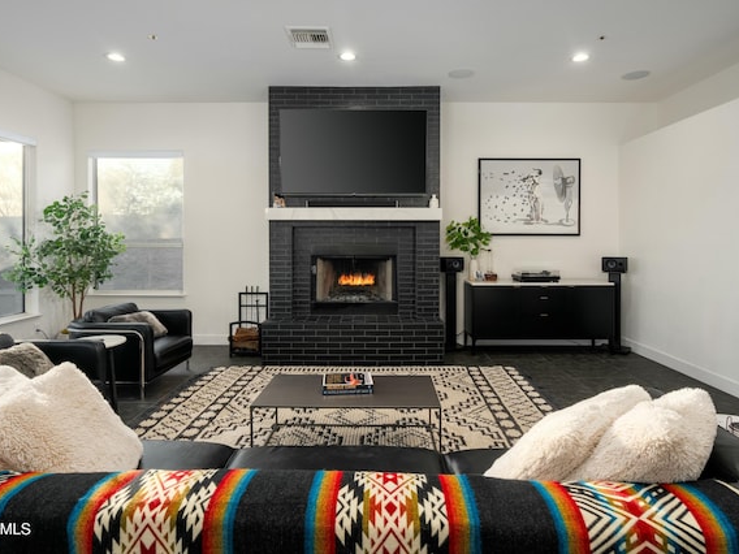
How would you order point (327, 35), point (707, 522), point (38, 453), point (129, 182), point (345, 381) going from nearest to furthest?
point (707, 522)
point (38, 453)
point (345, 381)
point (327, 35)
point (129, 182)

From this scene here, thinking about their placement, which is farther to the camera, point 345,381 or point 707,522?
point 345,381

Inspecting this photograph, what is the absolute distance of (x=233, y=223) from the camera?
563cm

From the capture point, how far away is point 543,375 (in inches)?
178

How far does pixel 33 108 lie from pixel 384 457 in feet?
17.0

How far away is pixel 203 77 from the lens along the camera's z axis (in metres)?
4.75

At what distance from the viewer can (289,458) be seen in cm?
181

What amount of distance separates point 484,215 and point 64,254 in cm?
447

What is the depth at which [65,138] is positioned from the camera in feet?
17.8

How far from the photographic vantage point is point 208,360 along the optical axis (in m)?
4.97

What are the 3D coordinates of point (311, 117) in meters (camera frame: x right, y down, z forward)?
(-0.60, -1.64, 5.11)

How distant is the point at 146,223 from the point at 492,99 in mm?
4175

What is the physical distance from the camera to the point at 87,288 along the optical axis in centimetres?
554

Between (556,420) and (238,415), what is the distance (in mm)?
2529

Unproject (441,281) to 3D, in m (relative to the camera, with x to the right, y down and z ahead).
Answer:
(0.82, 0.05, 5.69)

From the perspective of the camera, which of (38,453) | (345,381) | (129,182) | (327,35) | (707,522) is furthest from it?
(129,182)

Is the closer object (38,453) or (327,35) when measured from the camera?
(38,453)

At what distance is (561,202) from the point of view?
18.7 ft

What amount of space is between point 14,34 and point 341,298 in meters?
3.62

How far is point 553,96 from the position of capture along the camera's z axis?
5.44 meters

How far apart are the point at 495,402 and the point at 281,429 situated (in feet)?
5.16

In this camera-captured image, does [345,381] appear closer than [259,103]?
Yes

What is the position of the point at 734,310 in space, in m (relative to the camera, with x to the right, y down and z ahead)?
(2.86, 0.26, 3.98)
